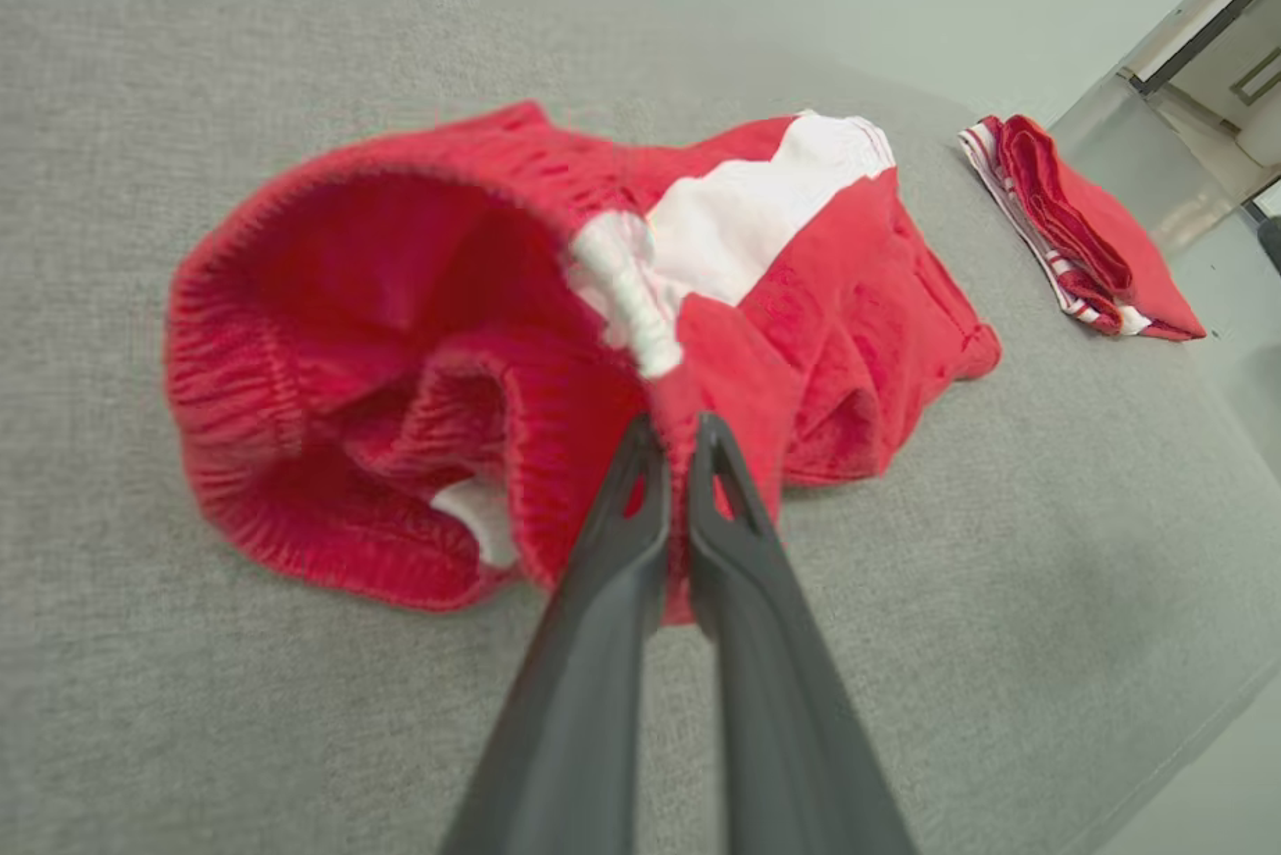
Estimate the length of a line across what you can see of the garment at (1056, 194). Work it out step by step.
Actual size ≈ 16.8 cm
Edges: (1010, 119), (1143, 333)
Apparent size = √((1143 − 1010)² + (333 − 119)²) = 252 px
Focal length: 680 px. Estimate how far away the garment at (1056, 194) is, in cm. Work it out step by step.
Depth = focal length × actual size / apparent size = 680 × 16.8 / 252 = 45.3 cm
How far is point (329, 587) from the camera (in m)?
0.143
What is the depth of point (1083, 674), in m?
0.260
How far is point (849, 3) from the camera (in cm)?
78.4
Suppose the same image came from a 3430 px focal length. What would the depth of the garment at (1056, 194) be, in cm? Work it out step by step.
Depth = focal length × actual size / apparent size = 3430 × 16.8 / 252 = 228.7 cm
